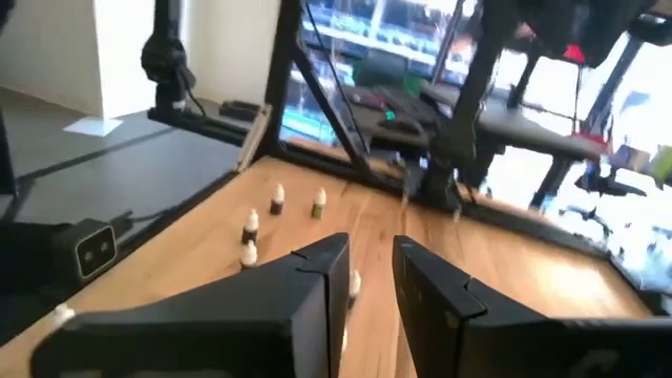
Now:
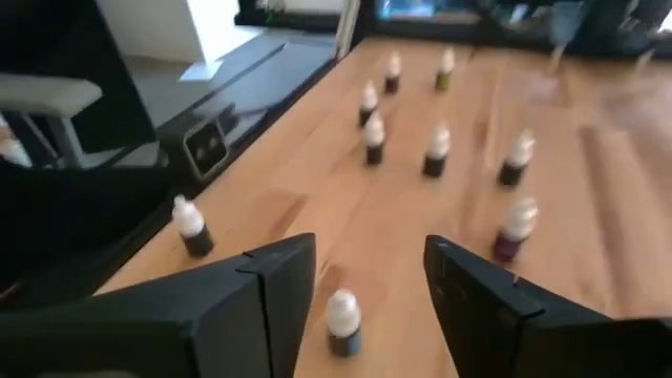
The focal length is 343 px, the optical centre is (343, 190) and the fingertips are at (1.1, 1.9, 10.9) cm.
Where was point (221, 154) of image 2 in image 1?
[108, 257]
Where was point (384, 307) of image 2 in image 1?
out of view
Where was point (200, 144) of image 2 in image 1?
[90, 247]
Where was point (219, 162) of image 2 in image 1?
[106, 263]
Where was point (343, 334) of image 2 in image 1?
out of view
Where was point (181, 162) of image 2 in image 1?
[67, 263]
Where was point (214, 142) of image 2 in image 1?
[105, 246]
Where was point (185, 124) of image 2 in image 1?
[81, 229]
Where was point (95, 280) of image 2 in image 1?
out of view
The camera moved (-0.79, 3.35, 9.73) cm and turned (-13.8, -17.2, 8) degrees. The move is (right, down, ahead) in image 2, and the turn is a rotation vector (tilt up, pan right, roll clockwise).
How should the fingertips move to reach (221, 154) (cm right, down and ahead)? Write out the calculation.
In image 1: (108, 257)
Lens distortion: small
Without the rotation = (108, 257) rotated by (13.8, 17.2, -8) degrees = (244, 190)
Parallax in y = 190 - 154 = 36 px
Pixels from centre = 190 - 190 = 0 px
Depth = (focal length * move down - pixels from centre * move ahead) / parallax = (343 * 3.35 - 0 * 9.73) / 36 = (1149.05 - 0) / 36 = 1149.05 / 36 = 31.9 cm
Right of the camera = (x - centre x) * depth / focal length = (221 - 343) * 31.9 / 343 = -11.3 cm
Down from the camera = (y - centre y) * depth / focal length = (154 - 190) * 31.9 / 343 = -3.3 cm
Offset = (right, down, depth) - fingertips = (-11.3, -3.3, 31.9) - (1.1, 1.9, 10.9) = (-12.4, -5.2, 21.0) cm
Would closing now pinch that exact spot? no
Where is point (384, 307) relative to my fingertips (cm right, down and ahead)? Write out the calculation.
In image 1: out of view, so can't triangulate
Estimated depth ≈ 21.3 cm
Right of the camera = (x - centre x) * depth / focal length = (384 - 343) * 21.3 / 343 = 2.5 cm
Down from the camera = (y - centre y) * depth / focal length = (307 - 190) * 21.3 / 343 = 7.3 cm
Offset = (right, down, depth) - fingertips = (2.5, 7.3, 21.3) - (1.1, 1.9, 10.9) = (1.4, 5.4, 10.4) cm
Would closing now pinch that exact spot? no
